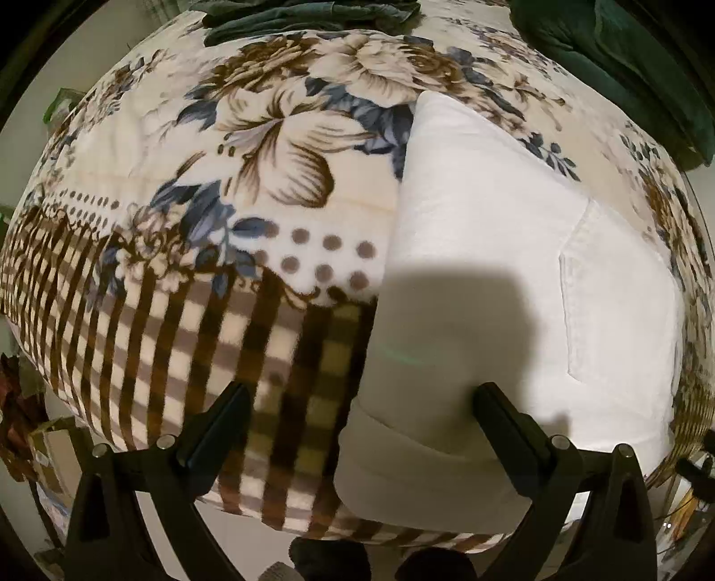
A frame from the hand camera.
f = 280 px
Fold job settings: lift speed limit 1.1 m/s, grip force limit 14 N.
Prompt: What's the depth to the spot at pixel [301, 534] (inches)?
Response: 5 inches

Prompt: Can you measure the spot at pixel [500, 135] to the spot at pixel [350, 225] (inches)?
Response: 6 inches

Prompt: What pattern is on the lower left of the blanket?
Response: Brown and cream checks

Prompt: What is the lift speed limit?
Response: 1.1 m/s

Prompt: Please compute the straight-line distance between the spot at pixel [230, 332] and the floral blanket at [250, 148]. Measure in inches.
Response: 5 inches

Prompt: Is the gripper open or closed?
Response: The gripper is open.

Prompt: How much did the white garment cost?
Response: I can't tell its price from the photo.

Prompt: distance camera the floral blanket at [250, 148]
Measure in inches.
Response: 7 inches

